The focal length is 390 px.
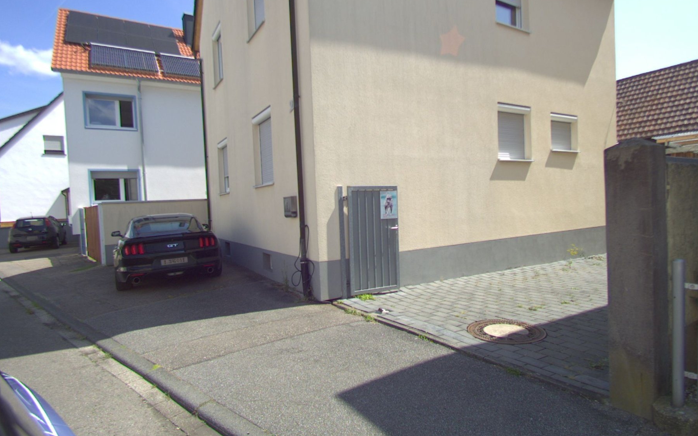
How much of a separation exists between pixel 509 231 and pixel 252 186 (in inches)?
207

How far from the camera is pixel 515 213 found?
782cm

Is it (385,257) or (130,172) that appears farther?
(130,172)

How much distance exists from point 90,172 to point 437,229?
14101 mm

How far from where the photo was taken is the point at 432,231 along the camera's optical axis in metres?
6.66

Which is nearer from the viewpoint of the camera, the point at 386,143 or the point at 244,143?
the point at 386,143

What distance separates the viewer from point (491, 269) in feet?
24.1

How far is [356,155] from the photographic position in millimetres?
5814

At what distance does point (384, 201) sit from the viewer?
19.5 ft

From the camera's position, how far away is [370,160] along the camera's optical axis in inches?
234

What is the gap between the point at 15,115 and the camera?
972 inches

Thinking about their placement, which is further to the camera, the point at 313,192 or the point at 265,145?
the point at 265,145

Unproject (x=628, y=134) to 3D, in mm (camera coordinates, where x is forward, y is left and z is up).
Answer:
(2419, -1737, 503)

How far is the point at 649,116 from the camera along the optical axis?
56.8 ft

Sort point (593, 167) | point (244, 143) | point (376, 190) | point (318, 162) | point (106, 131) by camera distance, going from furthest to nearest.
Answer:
point (106, 131) > point (593, 167) > point (244, 143) > point (376, 190) > point (318, 162)

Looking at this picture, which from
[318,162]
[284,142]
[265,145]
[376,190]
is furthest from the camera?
[265,145]

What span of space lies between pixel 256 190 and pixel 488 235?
4.66 metres

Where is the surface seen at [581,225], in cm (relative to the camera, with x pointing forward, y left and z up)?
(906, -542, -18)

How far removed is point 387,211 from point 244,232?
4179mm

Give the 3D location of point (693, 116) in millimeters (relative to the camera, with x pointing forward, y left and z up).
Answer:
(15894, -14106, 4047)

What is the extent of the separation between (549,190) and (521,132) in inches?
53.6

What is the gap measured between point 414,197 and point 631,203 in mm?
3855

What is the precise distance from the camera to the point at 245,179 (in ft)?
27.8
